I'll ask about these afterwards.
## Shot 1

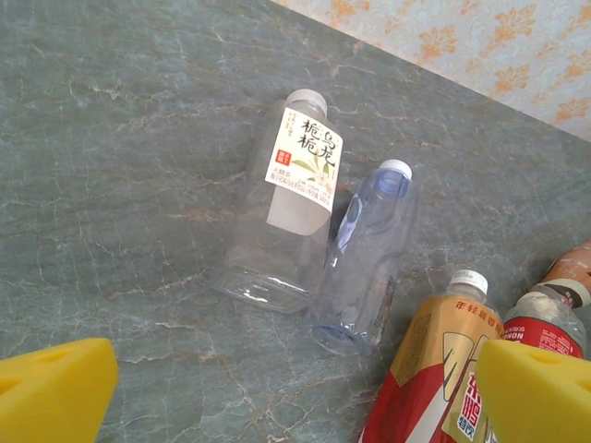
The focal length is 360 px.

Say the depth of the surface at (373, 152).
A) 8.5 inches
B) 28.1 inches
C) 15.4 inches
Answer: C)
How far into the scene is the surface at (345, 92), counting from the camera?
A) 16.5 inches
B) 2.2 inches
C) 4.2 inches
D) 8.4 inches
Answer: A)
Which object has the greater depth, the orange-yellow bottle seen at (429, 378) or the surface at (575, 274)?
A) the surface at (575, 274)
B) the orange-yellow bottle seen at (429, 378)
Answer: A)
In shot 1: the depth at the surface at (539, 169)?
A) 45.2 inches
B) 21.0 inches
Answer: B)
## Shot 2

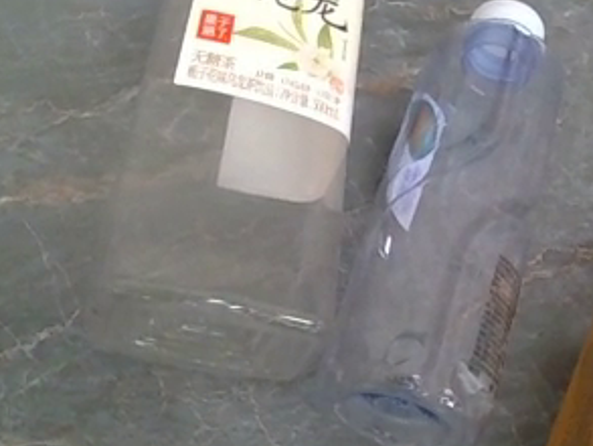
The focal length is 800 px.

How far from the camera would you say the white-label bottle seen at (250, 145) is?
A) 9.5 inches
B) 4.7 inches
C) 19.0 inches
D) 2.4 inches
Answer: A)
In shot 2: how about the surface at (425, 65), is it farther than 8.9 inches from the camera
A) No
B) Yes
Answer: B)
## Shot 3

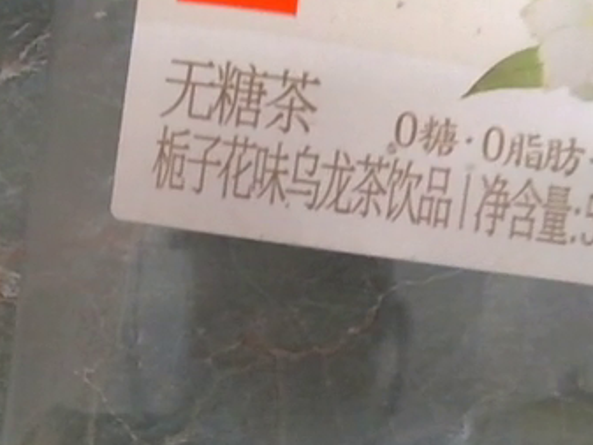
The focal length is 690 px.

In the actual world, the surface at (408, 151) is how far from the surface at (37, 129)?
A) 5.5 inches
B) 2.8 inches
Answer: B)
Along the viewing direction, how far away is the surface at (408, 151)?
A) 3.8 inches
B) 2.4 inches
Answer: B)
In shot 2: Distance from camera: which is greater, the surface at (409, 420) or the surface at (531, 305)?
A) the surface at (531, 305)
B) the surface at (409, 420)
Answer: A)
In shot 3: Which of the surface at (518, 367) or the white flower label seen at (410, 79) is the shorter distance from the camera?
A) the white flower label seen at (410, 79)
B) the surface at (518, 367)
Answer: A)
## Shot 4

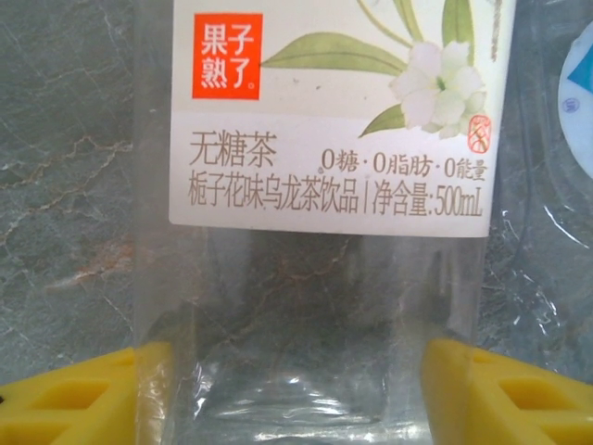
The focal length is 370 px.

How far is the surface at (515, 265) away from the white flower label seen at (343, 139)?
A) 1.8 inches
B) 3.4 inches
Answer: B)
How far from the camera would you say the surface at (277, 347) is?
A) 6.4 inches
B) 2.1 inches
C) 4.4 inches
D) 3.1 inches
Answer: C)
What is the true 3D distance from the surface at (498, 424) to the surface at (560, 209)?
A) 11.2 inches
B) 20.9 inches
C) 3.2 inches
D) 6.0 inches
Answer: C)
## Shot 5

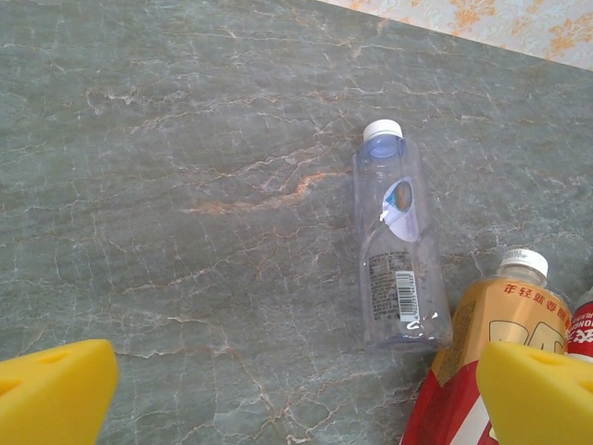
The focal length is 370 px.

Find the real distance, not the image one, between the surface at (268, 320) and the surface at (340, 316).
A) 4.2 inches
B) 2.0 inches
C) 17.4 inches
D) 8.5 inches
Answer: B)
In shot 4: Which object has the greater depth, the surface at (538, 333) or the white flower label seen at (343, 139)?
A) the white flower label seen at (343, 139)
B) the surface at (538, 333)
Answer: B)
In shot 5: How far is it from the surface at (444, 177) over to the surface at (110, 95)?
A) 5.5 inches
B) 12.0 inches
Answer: B)
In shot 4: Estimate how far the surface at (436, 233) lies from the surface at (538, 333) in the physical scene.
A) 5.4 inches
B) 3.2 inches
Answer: B)
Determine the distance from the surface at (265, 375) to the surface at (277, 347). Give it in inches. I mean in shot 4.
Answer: 0.4 inches.
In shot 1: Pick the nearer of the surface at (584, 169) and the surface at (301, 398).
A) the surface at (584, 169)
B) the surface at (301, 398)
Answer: B)
